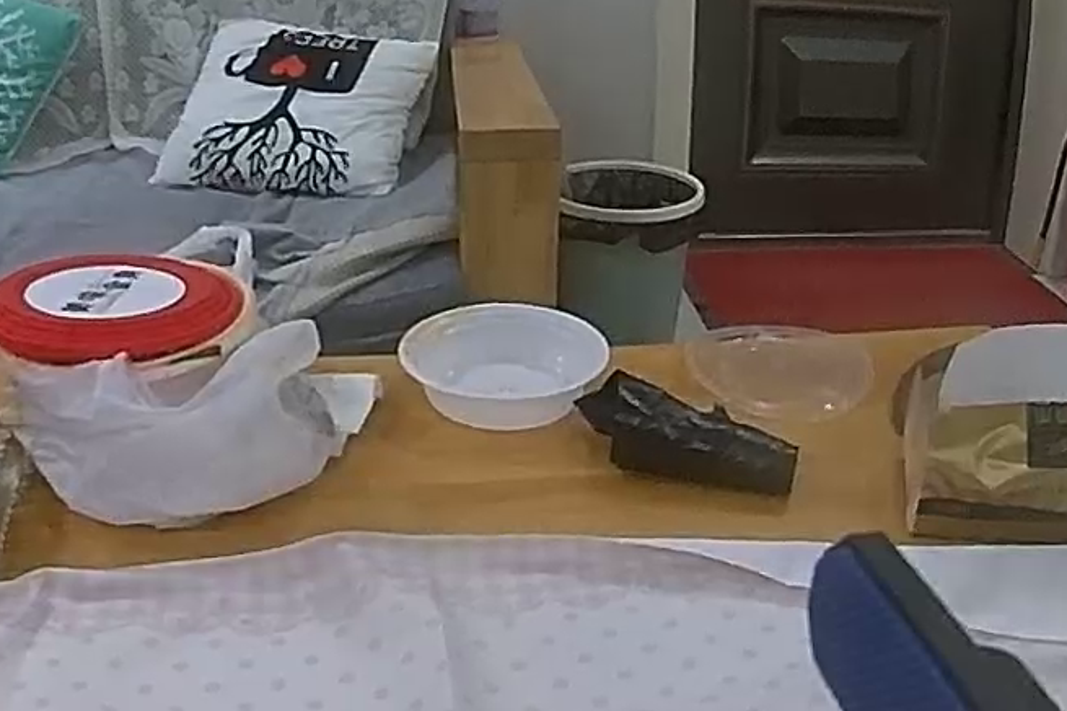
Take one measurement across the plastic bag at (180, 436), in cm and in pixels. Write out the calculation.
True span ≈ 8.3 cm
Endpoints: (170, 369), (194, 520)
Span in pixels = √((194 - 170)² + (520 - 369)²) = 153 px
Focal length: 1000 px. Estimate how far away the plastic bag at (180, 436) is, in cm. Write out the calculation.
Depth = focal length × true span / span in pixels = 1000 × 8.3 / 153 = 54.2 cm
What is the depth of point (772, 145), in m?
2.095
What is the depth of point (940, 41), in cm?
199.2
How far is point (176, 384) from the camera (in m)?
0.527
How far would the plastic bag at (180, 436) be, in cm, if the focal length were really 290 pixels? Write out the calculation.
Depth = focal length × true span / span in pixels = 290 × 8.3 / 153 = 15.7 cm
